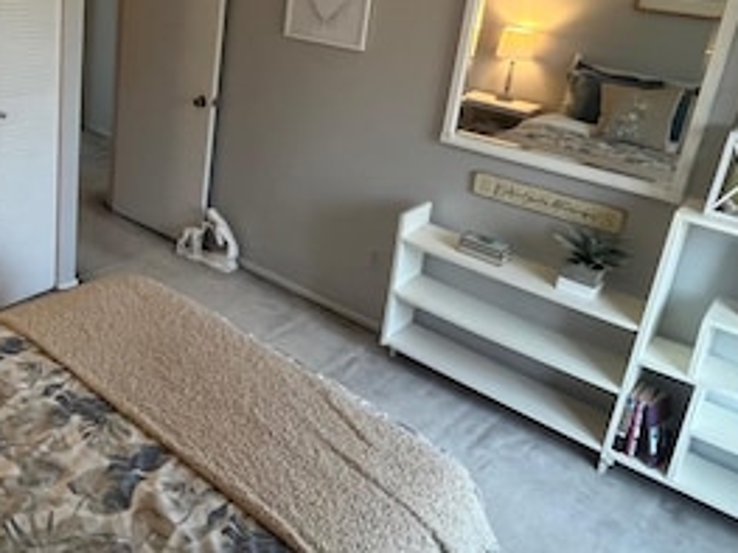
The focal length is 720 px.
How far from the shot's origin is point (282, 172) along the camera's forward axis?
3757mm

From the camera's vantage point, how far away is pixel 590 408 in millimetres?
3274

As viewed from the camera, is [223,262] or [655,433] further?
[223,262]

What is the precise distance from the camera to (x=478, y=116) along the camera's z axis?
3.20 metres

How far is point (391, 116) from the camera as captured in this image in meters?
3.38

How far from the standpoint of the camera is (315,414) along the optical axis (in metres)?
1.99

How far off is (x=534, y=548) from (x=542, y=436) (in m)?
0.62

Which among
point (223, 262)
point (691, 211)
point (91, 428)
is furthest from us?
point (223, 262)

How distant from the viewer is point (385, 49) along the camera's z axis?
329 centimetres

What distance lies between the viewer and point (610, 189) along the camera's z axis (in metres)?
3.06

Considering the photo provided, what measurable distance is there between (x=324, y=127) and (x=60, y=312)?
181 cm

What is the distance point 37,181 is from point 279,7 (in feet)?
4.85

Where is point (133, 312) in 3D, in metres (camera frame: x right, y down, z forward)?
(-0.76, 0.12, 2.23)

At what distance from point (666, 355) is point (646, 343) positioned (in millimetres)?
93

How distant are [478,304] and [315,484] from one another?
67.5 inches

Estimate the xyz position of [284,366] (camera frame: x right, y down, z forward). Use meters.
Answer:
(-0.27, 0.25, 2.16)

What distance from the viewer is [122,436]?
1760mm

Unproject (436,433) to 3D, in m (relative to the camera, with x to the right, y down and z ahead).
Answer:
(0.21, 0.58, 3.06)

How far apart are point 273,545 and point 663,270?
1.74 meters

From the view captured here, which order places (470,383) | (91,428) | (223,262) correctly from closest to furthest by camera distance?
1. (91,428)
2. (470,383)
3. (223,262)

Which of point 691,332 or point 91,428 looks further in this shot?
point 691,332

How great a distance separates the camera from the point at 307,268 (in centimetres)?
384
